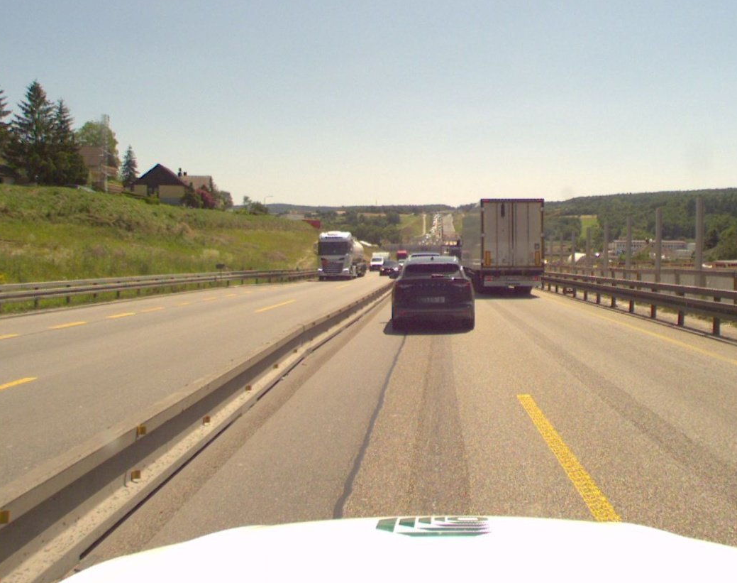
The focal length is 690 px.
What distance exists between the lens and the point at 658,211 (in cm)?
3091

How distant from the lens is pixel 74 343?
561 inches

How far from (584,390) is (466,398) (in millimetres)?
1459

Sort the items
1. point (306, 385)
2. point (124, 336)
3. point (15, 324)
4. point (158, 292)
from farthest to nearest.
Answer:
point (158, 292), point (15, 324), point (124, 336), point (306, 385)

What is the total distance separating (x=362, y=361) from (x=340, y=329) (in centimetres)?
426

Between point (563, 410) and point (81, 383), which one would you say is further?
point (81, 383)

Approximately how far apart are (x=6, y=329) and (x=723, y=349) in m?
16.1

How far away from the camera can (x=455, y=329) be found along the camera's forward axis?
595 inches

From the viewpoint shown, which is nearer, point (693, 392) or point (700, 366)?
point (693, 392)

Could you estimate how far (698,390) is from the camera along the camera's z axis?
7652 mm

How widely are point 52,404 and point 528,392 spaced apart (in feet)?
17.3

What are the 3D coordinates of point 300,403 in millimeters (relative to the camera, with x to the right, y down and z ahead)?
(-687, 1186, 7598)

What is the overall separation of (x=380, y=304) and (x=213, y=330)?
29.2 ft

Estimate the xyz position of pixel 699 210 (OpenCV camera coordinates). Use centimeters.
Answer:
(1312, -313, 2589)

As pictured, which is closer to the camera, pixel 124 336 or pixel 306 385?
pixel 306 385

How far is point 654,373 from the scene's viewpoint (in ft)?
28.8

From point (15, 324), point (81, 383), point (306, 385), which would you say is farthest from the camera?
point (15, 324)

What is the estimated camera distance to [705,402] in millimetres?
7007

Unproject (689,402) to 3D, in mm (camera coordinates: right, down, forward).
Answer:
(3393, 1144, 7026)

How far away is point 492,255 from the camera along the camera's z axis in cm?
2739

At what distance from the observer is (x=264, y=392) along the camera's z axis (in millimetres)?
8233

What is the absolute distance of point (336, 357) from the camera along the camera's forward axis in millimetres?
11149

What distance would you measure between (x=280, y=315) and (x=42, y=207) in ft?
208
